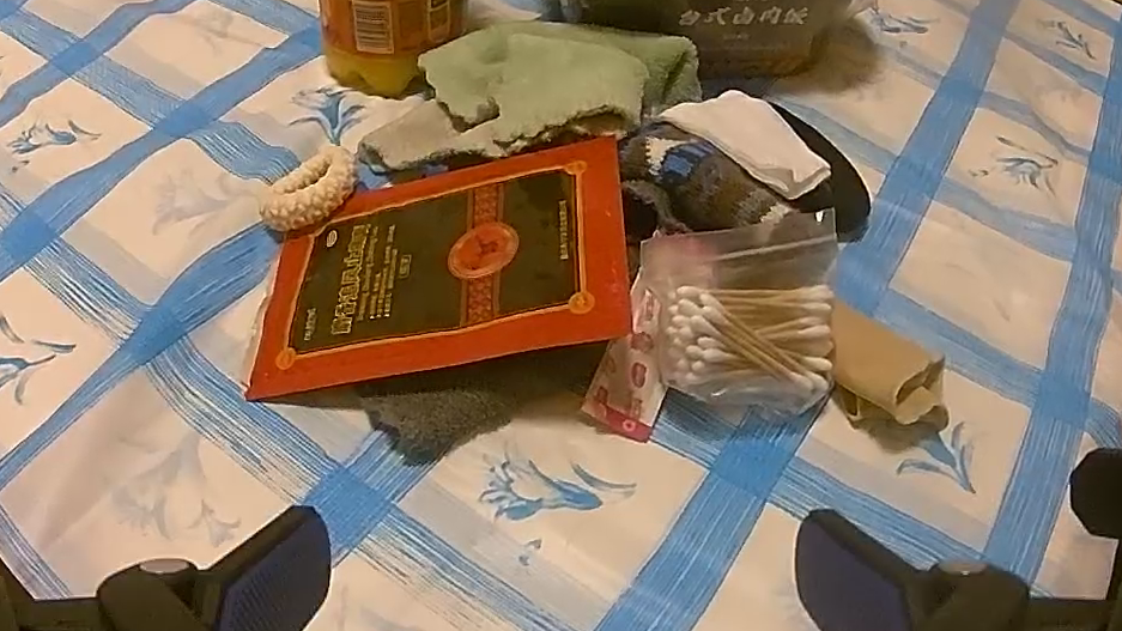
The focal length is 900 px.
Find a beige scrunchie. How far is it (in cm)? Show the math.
Position in the image: (307, 188)
Edge pixels: (268, 226), (356, 161)
Apparent size = sqrt((356 - 268)^2 + (226 - 161)^2) = 109 px
Physical size: about 5.1 cm
Depth = focal length * physical size / apparent size = 900 * 5.1 / 109 = 42.1 cm
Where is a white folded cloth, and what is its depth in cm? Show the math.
Position in the image: (750, 140)
Edge pixels: (699, 102), (823, 181)
Apparent size = sqrt((823 - 699)^2 + (181 - 102)^2) = 147 px
Physical size: about 7.3 cm
Depth = focal length * physical size / apparent size = 900 * 7.3 / 147 = 44.7 cm
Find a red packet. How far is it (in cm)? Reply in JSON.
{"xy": [456, 272], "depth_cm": 36.5}
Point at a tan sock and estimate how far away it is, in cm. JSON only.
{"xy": [887, 368], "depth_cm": 36.5}
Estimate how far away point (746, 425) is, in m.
0.37
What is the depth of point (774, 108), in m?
0.47
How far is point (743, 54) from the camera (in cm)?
50.7
